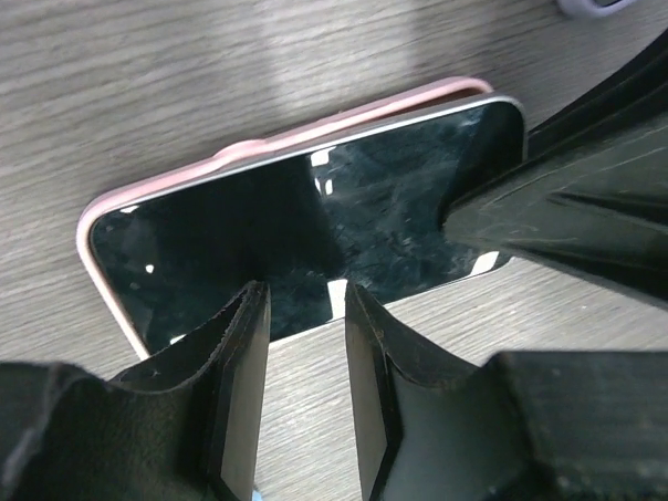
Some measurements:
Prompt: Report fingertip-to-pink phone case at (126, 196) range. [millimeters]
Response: 64 mm.

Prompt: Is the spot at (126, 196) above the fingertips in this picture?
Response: Yes.

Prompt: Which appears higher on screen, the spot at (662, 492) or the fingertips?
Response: The fingertips.

